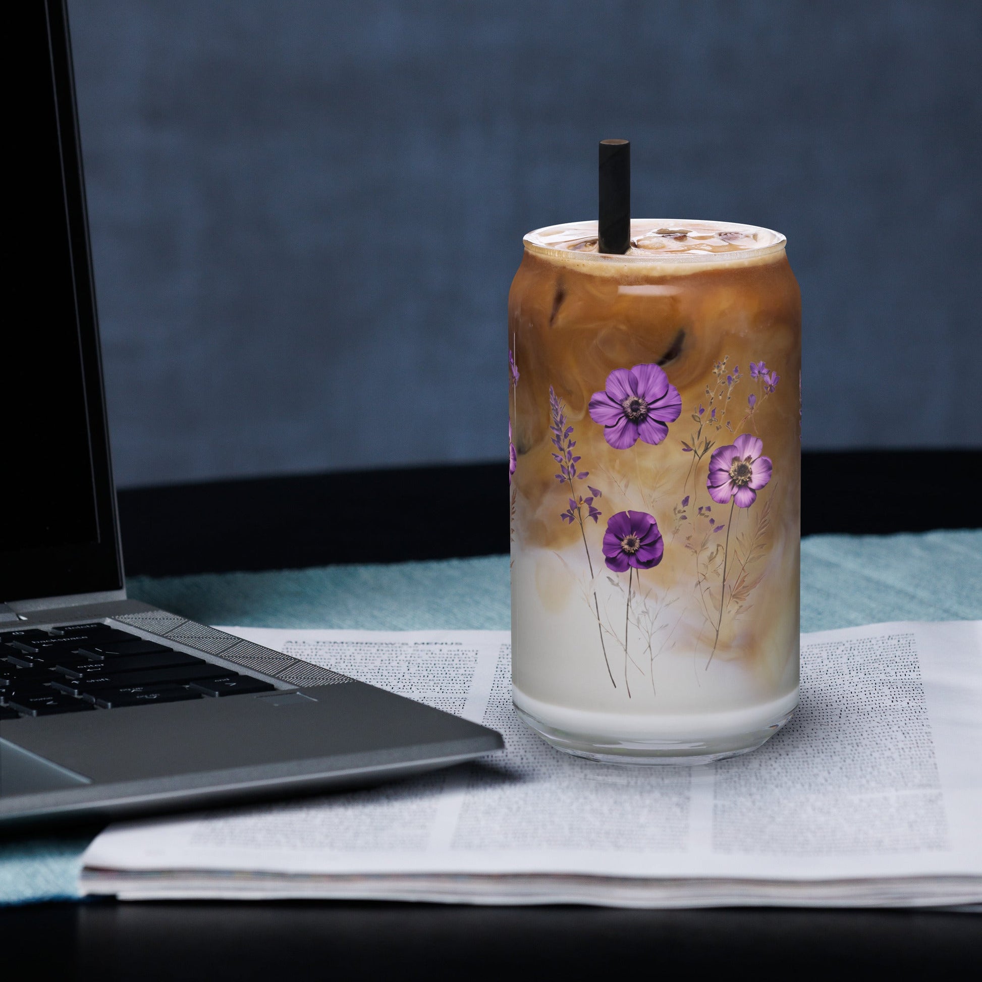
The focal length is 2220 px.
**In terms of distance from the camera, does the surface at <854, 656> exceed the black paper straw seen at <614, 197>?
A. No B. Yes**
B.

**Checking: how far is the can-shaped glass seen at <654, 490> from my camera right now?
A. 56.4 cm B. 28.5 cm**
A.

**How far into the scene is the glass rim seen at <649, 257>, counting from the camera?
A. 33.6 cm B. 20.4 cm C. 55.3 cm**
C.

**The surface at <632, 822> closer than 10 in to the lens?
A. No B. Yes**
A.

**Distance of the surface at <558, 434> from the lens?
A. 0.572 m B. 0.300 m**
A.

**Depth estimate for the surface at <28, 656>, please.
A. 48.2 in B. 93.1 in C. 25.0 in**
C.

